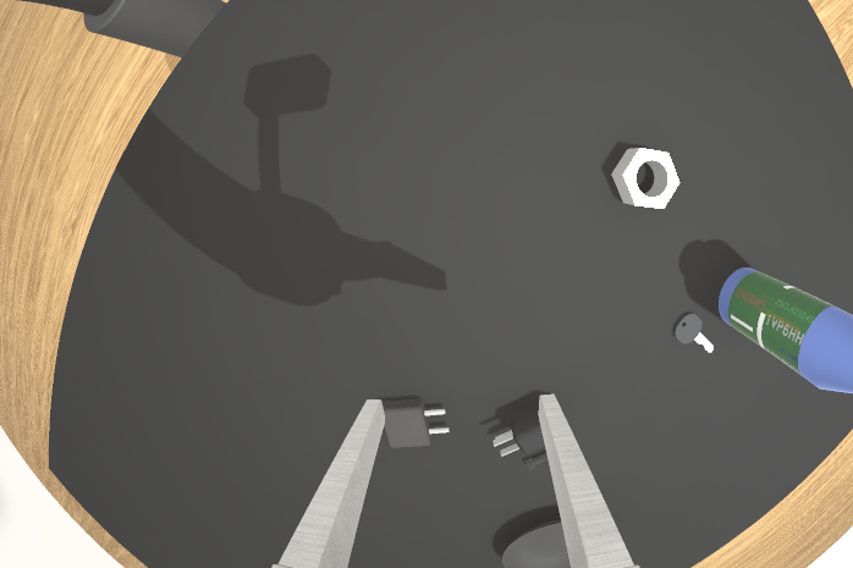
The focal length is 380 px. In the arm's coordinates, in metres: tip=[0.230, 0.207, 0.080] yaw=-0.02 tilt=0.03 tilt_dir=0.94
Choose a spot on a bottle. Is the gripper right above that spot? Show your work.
Bottle: pixel (810, 336)
Spot straight below the gripper: (462, 312)
Offset right in the image: about 0.216 m
Offset up in the image: about 0.007 m (as if seen from straight overhead; perspective puts the point's pixel below the landing spot)
Image right, in the arm's axes = (cos(yaw), sin(yaw)) = (cos(-0.02), sin(-0.02)) = (1.000, -0.020)
Image up, in the arm's axes = (-sin(yaw), cos(yaw)) = (0.020, 1.000)
Move = offset right * image right + offset up * image up = 0.216 * (1.000, -0.020) + 0.007 * (0.020, 1.000) = (0.216, 0.003) m
Goal = tip + move = (0.230, 0.207) + (0.216, 0.003) = (0.446, 0.210) m
Distance to move = sqrt(0.216^2 + 0.003^2) = 0.216 m
Lined up (within 0.02 m)? 0.216 >= 0.02, so no
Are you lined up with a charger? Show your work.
Charger: pixel (523, 431)
Spot straight below the gripper: (462, 312)
Offset right in the image: about 0.041 m
Offset up in the image: about -0.087 m
Image right, in the arm's axes = (cos(yaw), sin(yaw)) = (cos(-0.02), sin(-0.02)) = (1.000, -0.020)
Image up, in the arm's axes = (-sin(yaw), cos(yaw)) = (0.020, 1.000)
Move = offset right * image right + offset up * image up = 0.041 * (1.000, -0.020) + (-0.087) * (0.020, 1.000) = (0.039, -0.088) m
Goal = tip + move = (0.230, 0.207) + (0.039, -0.088) = (0.269, 0.119) m
Distance to move = sqrt(0.039^2 + (-0.088)^2) = 0.096 m
Lined up (within 0.02 m)? 0.096 >= 0.02, so no
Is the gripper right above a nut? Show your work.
Nut: pixel (661, 177)
Spot straight below the gripper: (462, 312)
Offset right in the image: about 0.141 m
Offset up in the image: about 0.094 m
Image right, in the arm's axes = (cos(yaw), sin(yaw)) = (cos(-0.02), sin(-0.02)) = (1.000, -0.020)
Image up, in the arm's axes = (-sin(yaw), cos(yaw)) = (0.020, 1.000)
Move = offset right * image right + offset up * image up = 0.141 * (1.000, -0.020) + 0.094 * (0.020, 1.000) = (0.143, 0.091) m
Goal = tip + move = (0.230, 0.207) + (0.143, 0.091) = (0.373, 0.298) m
Distance to move = sqrt(0.143^2 + 0.091^2) = 0.169 m
Lined up (within 0.02 m)? 0.169 >= 0.02, so no
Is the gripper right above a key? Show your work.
Key: pixel (691, 331)
Spot straight below the gripper: (462, 312)
Offset right in the image: about 0.186 m
Offset up in the image: about -0.028 m
Image right, in the arm's axes = (cos(yaw), sin(yaw)) = (cos(-0.02), sin(-0.02)) = (1.000, -0.020)
Image up, in the arm's axes = (-sin(yaw), cos(yaw)) = (0.020, 1.000)
Move = offset right * image right + offset up * image up = 0.186 * (1.000, -0.020) + (-0.028) * (0.020, 1.000) = (0.185, -0.032) m
Goal = tip + move = (0.230, 0.207) + (0.185, -0.032) = (0.415, 0.175) m
Distance to move = sqrt(0.185^2 + (-0.032)^2) = 0.188 m
Lined up (within 0.02 m)? 0.188 >= 0.02, so no
